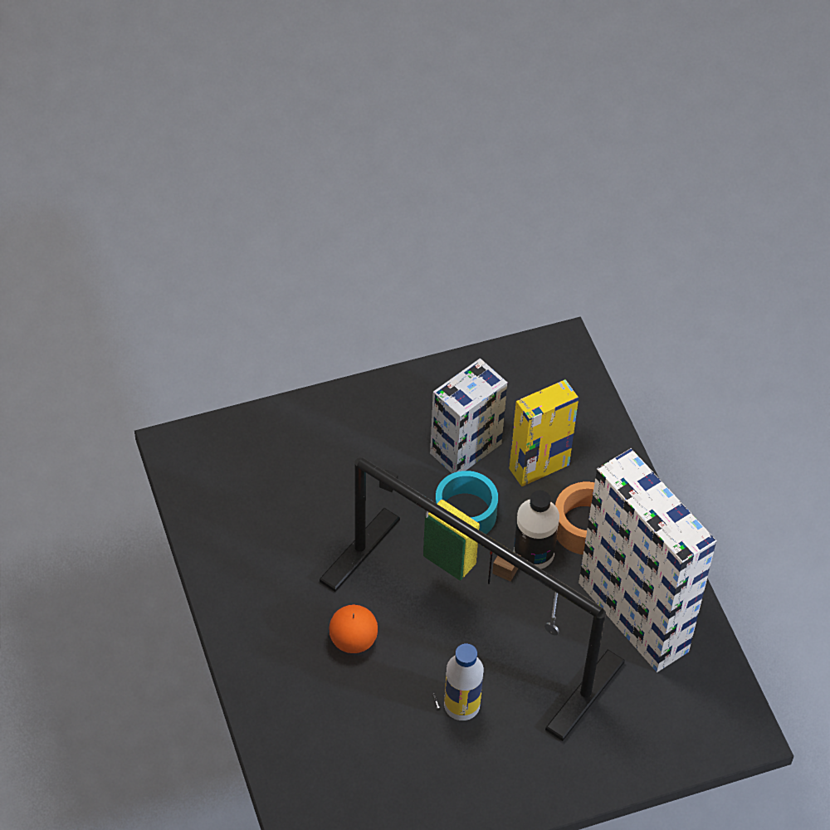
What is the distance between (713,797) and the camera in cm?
383.7

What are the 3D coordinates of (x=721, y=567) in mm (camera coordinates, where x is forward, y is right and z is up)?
(4117, 580, -288)

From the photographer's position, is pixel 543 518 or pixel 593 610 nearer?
pixel 593 610

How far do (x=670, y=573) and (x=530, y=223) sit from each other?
1756mm

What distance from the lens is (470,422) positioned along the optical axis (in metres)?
3.265

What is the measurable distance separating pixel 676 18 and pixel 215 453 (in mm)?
2082

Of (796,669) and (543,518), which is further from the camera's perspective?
(796,669)

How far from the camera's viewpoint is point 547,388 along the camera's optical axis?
10.628ft

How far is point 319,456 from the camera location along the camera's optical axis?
3375 millimetres

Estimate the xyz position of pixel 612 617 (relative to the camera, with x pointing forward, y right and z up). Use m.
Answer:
(3.205, 0.291, -0.299)

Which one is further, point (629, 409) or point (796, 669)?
point (629, 409)

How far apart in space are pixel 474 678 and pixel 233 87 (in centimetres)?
215.5

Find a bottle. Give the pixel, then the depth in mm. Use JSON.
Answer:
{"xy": [537, 529], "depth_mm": 3180}

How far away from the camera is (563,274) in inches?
178.30

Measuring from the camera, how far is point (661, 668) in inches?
124.57

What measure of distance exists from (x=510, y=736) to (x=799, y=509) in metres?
1.284

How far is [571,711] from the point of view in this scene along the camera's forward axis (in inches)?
122.50

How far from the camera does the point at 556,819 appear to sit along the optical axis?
9.927ft
